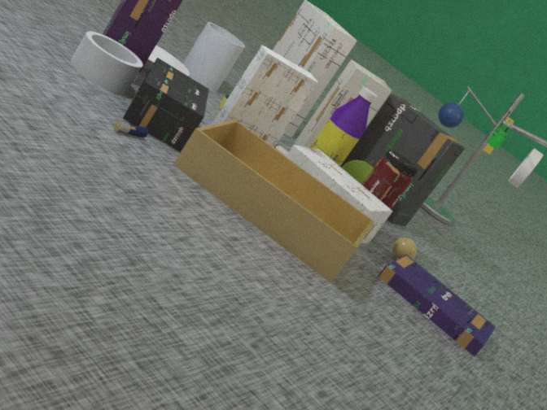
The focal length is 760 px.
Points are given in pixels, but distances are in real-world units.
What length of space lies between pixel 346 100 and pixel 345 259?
0.51 meters

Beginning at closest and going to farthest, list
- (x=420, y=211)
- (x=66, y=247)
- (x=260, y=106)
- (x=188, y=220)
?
1. (x=66, y=247)
2. (x=188, y=220)
3. (x=260, y=106)
4. (x=420, y=211)

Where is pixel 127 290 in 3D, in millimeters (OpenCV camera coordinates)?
(-132, 77, 693)

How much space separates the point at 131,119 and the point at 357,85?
0.50m

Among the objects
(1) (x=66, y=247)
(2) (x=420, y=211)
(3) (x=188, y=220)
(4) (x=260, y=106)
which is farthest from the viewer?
(2) (x=420, y=211)

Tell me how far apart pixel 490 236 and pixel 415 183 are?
1.890 feet

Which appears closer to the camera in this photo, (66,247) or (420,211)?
(66,247)

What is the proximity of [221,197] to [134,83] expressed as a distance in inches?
12.90

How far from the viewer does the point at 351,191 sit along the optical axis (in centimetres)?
117.7

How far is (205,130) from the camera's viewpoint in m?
1.03

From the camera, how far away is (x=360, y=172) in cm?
137.3

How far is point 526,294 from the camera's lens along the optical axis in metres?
1.60

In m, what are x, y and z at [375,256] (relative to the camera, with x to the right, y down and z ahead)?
(0.162, 0.082, 1.208)

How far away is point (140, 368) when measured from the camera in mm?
605

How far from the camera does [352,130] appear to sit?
1291mm

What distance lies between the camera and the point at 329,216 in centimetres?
115.0

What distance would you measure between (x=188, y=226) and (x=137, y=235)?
10.3 cm

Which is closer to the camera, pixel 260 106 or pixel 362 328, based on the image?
pixel 362 328

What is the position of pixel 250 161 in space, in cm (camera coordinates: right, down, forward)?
(-3.5, -6.6, 116.7)

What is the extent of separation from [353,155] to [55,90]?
66.8 centimetres

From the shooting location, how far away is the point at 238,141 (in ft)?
3.83

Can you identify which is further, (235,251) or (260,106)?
(260,106)

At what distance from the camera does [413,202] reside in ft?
4.72
